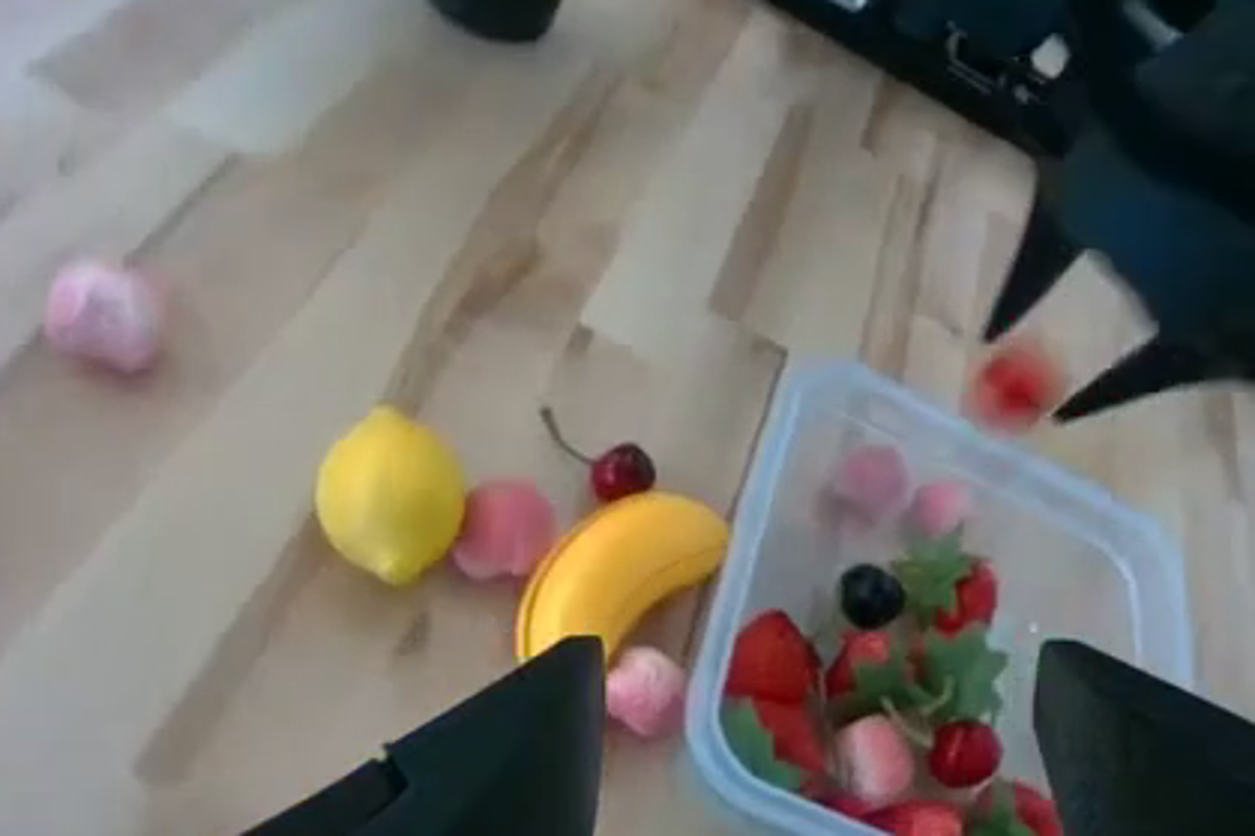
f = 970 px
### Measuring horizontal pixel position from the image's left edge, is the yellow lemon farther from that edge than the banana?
No.

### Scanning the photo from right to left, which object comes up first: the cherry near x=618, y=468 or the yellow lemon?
The cherry.

